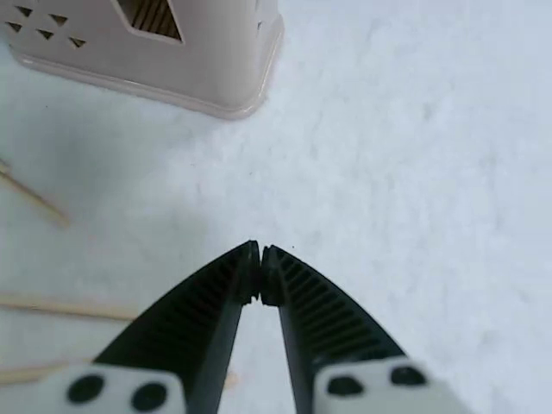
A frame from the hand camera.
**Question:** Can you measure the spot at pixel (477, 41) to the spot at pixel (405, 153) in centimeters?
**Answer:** A straight line from the spot at pixel (477, 41) to the spot at pixel (405, 153) would be 8.1cm long.

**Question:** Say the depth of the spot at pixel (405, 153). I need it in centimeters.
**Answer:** By my estimate, the spot at pixel (405, 153) is 20.6cm from the camera.

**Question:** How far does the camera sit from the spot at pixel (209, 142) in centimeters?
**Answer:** The scene depth at the spot at pixel (209, 142) is 20.8cm.

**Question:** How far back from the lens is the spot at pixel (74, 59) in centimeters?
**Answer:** The spot at pixel (74, 59) appears at a camera distance of 19.4cm.

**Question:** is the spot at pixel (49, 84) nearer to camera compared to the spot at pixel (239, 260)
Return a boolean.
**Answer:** False

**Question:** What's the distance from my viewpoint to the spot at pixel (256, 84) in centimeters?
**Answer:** The estimated depth of the spot at pixel (256, 84) from the camera is 19.8cm.

